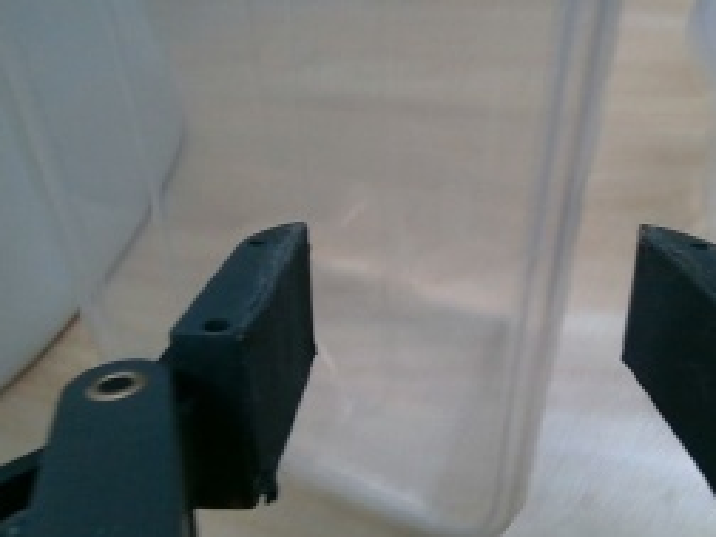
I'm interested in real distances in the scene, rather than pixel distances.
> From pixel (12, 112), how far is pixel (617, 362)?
0.179 m
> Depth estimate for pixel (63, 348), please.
0.204 m
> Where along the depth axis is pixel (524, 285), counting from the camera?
0.187 m
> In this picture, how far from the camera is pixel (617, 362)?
0.165 m
